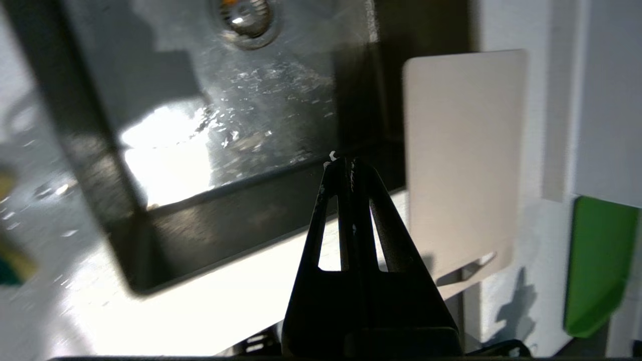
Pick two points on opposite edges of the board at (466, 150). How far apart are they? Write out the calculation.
Real size ≈ 37.1 cm
Edge pixels: (465, 53), (469, 287)
Apparent size = √((469 - 465)² + (287 - 53)²) = 234 px
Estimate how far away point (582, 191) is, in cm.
56.5
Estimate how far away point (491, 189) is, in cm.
51.6
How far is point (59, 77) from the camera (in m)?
0.318
